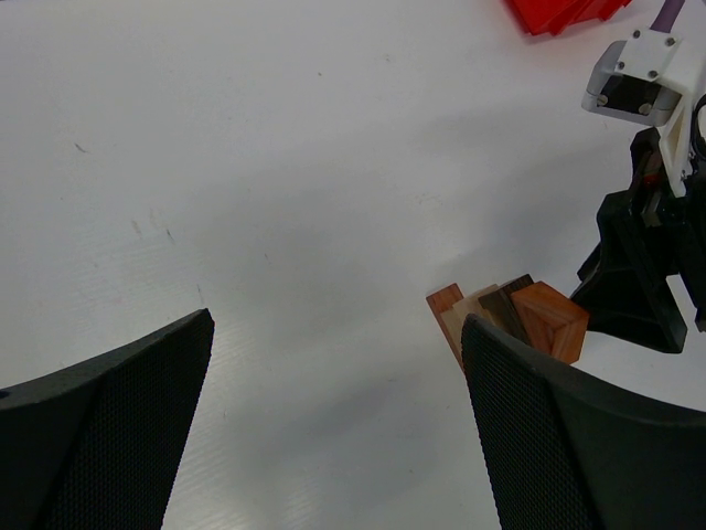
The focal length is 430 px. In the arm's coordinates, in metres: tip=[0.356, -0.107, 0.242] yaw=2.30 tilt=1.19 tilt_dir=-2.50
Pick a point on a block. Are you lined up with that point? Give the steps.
Block: pixel (555, 322)
Where the gripper would land if lowered vertically: (289, 367)
Gap right in the picture ~ 0.156 m
Gap up in the picture ~ 0.022 m
Picture right, in the arm's axes = (cos(yaw), sin(yaw)) = (cos(2.30), sin(2.30)) = (-0.666, 0.746)
Picture up, in the arm's axes = (-sin(yaw), cos(yaw)) = (-0.746, -0.666)
Move = gap right * picture right + gap up * picture up = 0.156 * (-0.666, 0.746) + 0.022 * (-0.746, -0.666) = (-0.120, 0.102) m
New position = tip + move = (0.356, -0.107) + (-0.120, 0.102) = (0.236, -0.005) m
Distance to move = sqrt((-0.120)**2 + 0.102**2) = 0.157 m
Lined up (within 0.02 m)? 0.157 >= 0.02, so no
